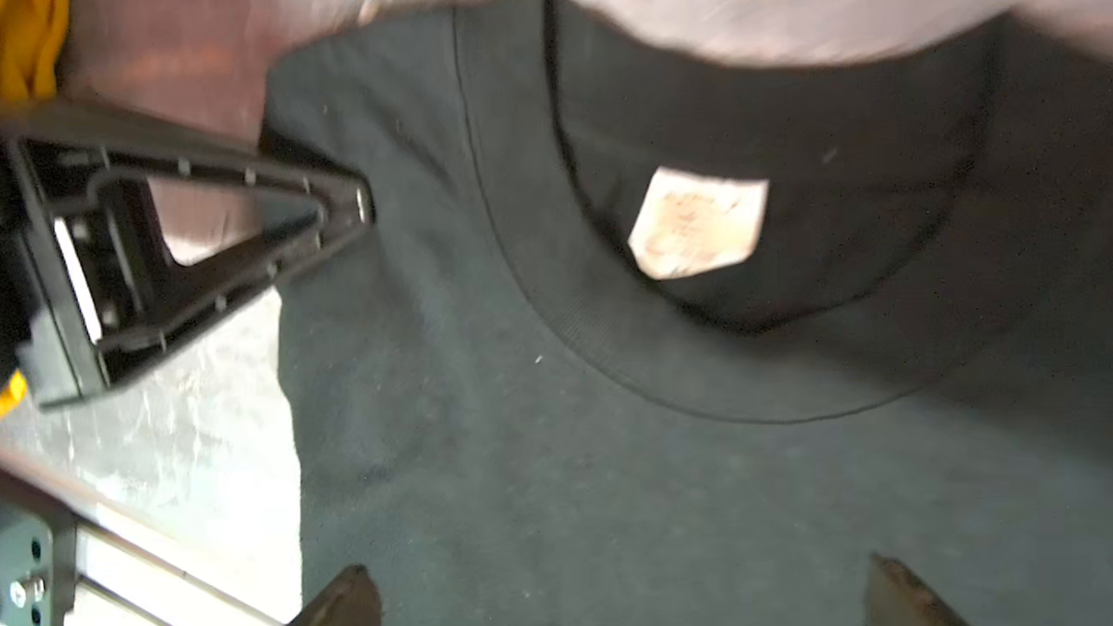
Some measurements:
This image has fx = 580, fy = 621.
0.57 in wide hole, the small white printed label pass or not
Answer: Nope
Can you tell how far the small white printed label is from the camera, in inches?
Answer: 6.7 in
